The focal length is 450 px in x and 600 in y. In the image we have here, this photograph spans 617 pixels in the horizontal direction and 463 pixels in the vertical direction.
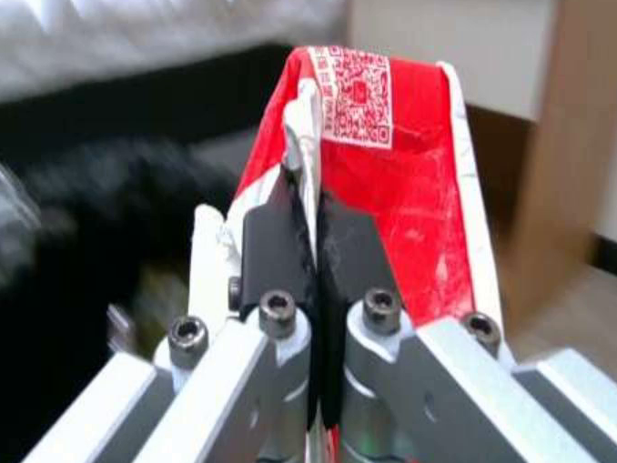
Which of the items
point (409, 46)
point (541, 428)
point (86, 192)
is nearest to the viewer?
point (541, 428)

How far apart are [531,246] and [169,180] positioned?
0.615 metres

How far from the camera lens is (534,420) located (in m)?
0.068

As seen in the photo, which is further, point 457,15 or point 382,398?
point 457,15

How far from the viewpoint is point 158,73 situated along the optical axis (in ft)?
2.372

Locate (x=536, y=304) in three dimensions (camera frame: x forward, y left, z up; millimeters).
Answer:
(798, -381, -91)

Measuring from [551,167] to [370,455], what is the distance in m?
0.704

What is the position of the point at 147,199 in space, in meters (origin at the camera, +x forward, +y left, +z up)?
(0.302, 0.114, 0.017)

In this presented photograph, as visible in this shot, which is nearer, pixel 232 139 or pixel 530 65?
pixel 530 65

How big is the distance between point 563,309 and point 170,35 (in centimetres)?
76.1

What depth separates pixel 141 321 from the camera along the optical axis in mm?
328

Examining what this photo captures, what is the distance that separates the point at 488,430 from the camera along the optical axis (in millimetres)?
68

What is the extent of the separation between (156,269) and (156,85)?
0.475 metres

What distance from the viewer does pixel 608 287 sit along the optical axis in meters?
0.893

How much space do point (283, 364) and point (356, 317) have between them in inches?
0.68

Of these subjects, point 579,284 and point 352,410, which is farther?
point 579,284

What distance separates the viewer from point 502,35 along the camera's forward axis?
2.164 feet

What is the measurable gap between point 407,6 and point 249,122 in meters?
0.335

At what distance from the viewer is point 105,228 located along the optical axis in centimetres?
29.4

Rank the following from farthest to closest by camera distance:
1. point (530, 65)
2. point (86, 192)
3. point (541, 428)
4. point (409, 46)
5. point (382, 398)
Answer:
point (409, 46)
point (530, 65)
point (86, 192)
point (382, 398)
point (541, 428)

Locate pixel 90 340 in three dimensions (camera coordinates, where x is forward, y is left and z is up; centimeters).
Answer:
(31.5, 16.2, -6.1)

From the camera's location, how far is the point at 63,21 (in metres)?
0.560

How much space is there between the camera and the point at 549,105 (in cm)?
65.3
